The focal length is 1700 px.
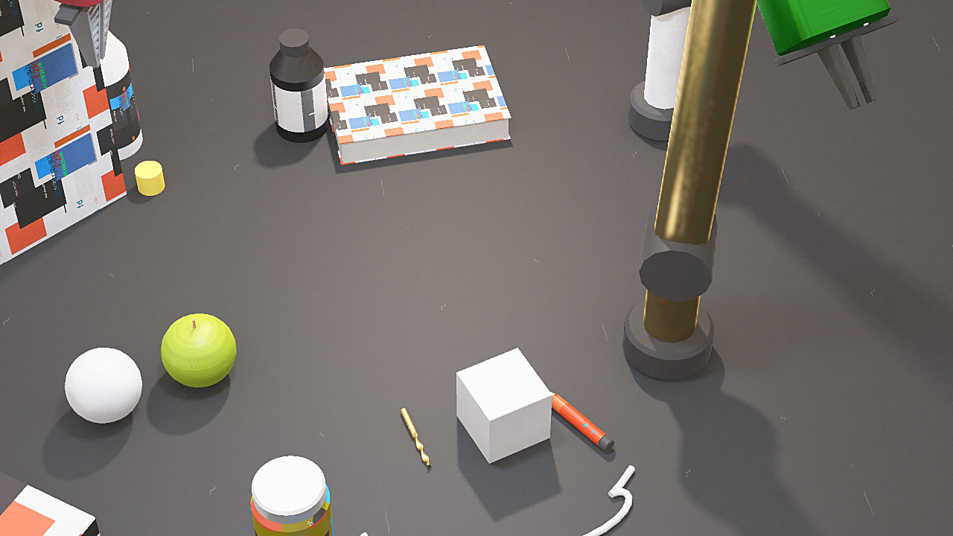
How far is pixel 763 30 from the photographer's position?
6.261 feet

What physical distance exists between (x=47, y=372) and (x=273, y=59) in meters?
0.401

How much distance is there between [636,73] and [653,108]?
0.347 ft

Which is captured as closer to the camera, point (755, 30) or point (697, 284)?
point (697, 284)

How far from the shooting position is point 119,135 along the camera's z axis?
1.733 meters

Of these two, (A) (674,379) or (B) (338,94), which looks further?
(B) (338,94)

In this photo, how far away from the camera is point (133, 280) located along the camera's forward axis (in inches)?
64.44

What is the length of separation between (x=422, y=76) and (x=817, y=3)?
54.6cm

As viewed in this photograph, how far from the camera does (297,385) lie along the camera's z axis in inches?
60.85

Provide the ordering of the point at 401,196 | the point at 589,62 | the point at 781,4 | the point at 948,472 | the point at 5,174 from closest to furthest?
the point at 781,4 < the point at 948,472 < the point at 5,174 < the point at 401,196 < the point at 589,62

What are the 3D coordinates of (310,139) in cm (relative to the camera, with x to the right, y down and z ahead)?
(-17.3, -13.4, 177.5)

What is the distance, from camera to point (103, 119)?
1639 millimetres

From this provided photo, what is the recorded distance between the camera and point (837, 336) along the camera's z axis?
1588 mm

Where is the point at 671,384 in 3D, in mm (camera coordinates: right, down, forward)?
(178, 106, 1547)

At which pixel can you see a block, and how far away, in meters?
(503, 405), 1.451 meters

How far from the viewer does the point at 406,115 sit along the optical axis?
5.776 feet

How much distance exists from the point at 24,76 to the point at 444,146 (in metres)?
0.443

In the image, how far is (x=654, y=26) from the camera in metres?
1.696
